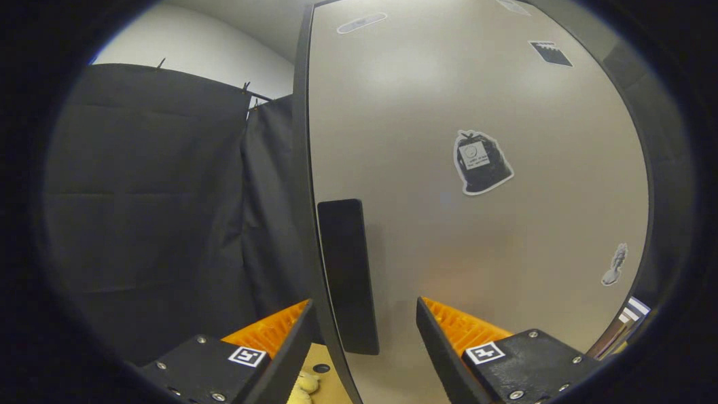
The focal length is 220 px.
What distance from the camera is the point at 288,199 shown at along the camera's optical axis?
93.4cm

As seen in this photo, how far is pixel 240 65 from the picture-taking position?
1197mm

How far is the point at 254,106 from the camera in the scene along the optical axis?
1106mm

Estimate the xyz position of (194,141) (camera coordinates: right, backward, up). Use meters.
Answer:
(-0.742, -0.766, 0.314)

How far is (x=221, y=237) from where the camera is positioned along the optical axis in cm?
80.5

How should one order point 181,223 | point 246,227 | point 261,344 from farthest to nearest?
point 246,227 → point 181,223 → point 261,344

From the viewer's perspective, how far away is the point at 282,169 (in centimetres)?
98.4

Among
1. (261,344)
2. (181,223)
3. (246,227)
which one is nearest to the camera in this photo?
(261,344)

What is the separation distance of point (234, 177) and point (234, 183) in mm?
37

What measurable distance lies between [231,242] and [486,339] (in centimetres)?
97.6

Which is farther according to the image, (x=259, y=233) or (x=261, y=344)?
(x=259, y=233)

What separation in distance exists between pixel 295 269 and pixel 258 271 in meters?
0.168

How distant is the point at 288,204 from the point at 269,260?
28.4 cm

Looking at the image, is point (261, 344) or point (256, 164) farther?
point (256, 164)

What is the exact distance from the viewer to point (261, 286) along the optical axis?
81.4 centimetres

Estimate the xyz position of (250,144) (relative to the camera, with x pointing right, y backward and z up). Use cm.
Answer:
(-55.1, -100.8, 33.3)

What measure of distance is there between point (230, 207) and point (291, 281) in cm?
45.5

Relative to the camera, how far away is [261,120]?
1075mm

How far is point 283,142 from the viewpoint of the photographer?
3.382ft

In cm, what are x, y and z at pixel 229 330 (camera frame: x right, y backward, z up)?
(-55.6, -66.7, -61.2)

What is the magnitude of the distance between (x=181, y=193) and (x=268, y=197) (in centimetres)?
40.2

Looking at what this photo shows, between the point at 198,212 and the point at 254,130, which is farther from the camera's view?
the point at 254,130

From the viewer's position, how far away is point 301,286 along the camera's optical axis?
821 millimetres
